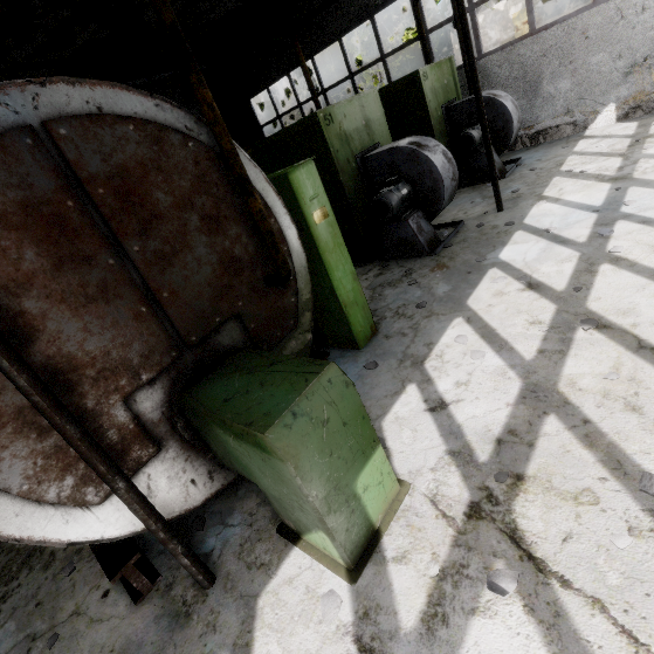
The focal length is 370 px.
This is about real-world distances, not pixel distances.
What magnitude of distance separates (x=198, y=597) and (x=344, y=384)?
6.94ft

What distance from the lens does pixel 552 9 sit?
46846 millimetres

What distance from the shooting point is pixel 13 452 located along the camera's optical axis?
240cm

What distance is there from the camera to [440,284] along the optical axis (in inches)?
230

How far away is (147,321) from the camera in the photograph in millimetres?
2990

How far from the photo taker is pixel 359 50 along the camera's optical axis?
20352 mm

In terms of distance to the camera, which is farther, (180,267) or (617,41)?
(617,41)

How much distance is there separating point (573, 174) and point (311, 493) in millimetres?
8341

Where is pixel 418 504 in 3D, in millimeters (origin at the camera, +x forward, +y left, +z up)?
(2957, -695, -1368)

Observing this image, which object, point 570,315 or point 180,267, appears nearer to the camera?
point 180,267

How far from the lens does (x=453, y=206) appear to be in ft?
29.2

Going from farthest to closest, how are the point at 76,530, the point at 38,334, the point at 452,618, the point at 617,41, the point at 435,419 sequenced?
the point at 617,41, the point at 435,419, the point at 76,530, the point at 38,334, the point at 452,618

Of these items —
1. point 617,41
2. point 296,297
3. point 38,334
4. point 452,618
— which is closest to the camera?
point 452,618

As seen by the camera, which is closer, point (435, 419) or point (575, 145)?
point (435, 419)

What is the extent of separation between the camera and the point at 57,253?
2.52 m

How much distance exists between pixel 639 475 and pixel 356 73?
13792 mm

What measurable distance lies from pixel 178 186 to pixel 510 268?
4555 mm

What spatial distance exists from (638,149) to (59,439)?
1026 centimetres

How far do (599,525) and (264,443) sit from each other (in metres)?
2.12

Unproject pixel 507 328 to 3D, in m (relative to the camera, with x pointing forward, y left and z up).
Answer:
(4.36, -2.04, -0.01)

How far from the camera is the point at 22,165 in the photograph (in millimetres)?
2350

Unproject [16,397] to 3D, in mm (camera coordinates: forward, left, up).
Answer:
(2399, 2060, -464)

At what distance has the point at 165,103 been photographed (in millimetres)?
3040
